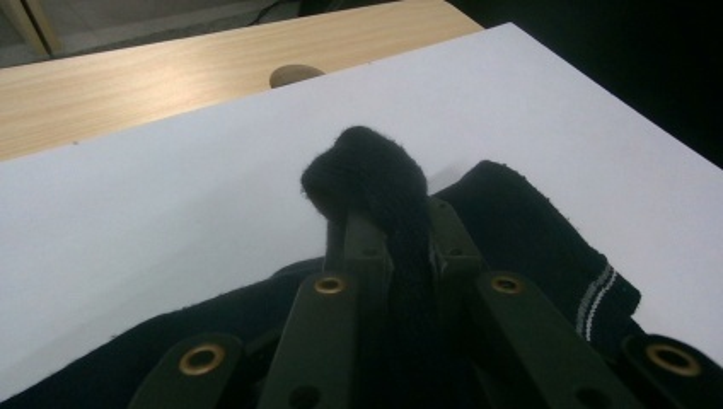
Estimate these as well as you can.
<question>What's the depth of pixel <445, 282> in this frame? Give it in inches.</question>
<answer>That's 3.1 in.</answer>
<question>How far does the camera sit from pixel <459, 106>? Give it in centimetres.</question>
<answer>Close to 28.0 cm.</answer>
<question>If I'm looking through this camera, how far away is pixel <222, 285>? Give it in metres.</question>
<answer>Around 0.162 m.</answer>
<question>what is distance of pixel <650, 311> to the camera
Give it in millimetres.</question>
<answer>It's roughly 207 mm from the lens.</answer>
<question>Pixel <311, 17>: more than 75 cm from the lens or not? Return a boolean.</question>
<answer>False</answer>
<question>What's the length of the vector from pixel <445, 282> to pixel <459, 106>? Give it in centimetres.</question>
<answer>Looks like 22.7 cm.</answer>
